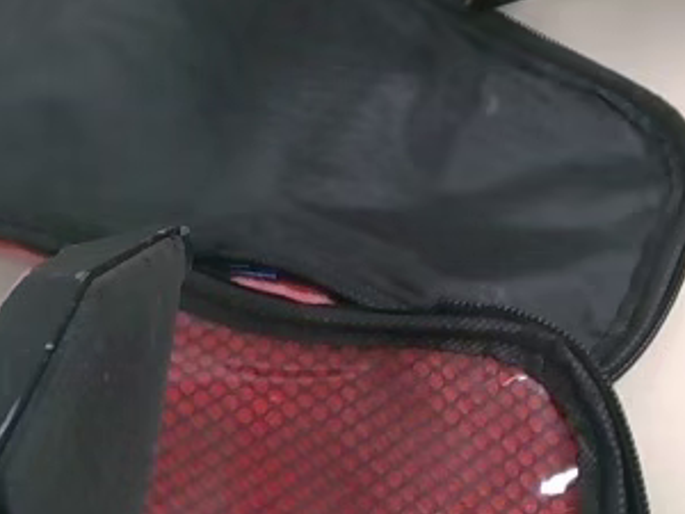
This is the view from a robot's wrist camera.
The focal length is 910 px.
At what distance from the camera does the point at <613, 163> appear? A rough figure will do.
0.26 meters
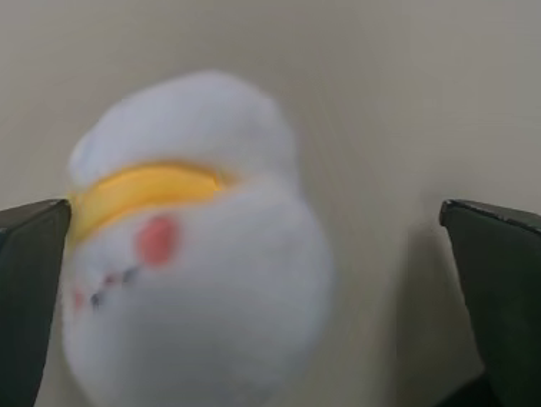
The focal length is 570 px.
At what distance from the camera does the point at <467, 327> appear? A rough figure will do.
0.10 meters
